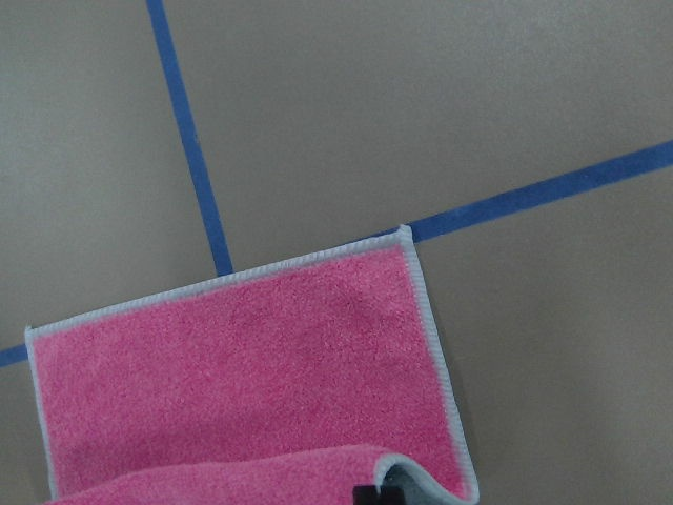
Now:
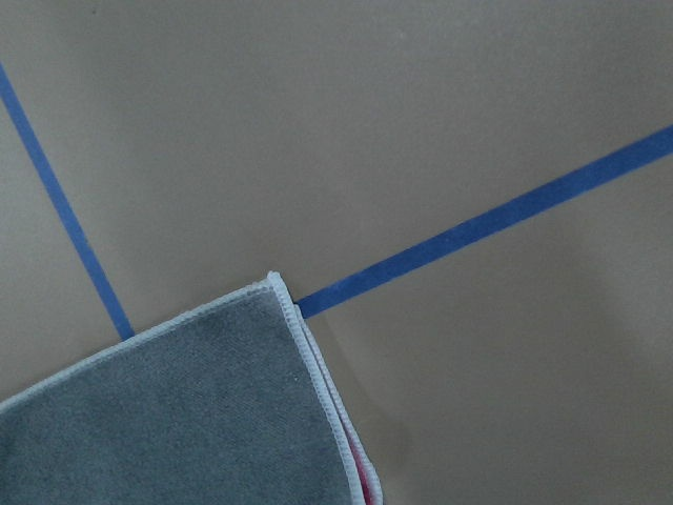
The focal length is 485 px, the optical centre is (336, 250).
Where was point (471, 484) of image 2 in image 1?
[563, 440]
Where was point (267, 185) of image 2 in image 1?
[401, 105]
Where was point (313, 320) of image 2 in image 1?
[422, 245]
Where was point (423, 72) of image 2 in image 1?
[585, 16]
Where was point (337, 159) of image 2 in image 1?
[479, 88]
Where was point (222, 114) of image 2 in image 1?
[368, 32]
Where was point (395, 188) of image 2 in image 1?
[536, 123]
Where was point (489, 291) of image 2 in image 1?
[618, 237]
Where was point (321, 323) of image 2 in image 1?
[429, 250]
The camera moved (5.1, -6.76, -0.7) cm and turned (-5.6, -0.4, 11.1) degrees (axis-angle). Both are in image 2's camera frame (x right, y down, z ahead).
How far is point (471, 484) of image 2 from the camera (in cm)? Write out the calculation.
Match in image 1: (563, 440)
Lens distortion: small
With the camera's turn undone = (563, 440) rotated by (5.6, 0.4, -11.1) degrees = (588, 342)
Parallax in y = 342 − 484 = -142 px
Pixels from centre = 342 − 250 = 92 px
Depth = (focal length × move down − pixels from centre × move ahead) ÷ parallax = (485 × (-6.76) − 92 × (-0.7)) ÷ (-142) = (-3278.6 − (-64.4)) ÷ (-142) = -3214.2 ÷ (-142) = 22.6 cm
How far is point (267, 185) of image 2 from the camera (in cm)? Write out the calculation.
Match in image 1: (401, 105)
Lens distortion: small
With the camera's turn undone = (401, 105) rotated by (5.6, 0.4, -11.1) degrees = (372, 41)
Parallax in y = 41 − 185 = -144 px
Pixels from centre = 41 − 250 = -209 px
Depth = (focal length × move down − pixels from centre × move ahead) ÷ parallax = (485 × (-6.76) − (-209) × (-0.7)) ÷ (-144) = (-3278.6 − 146.3) ÷ (-144) = -3424.9 ÷ (-144) = 23.8 cm
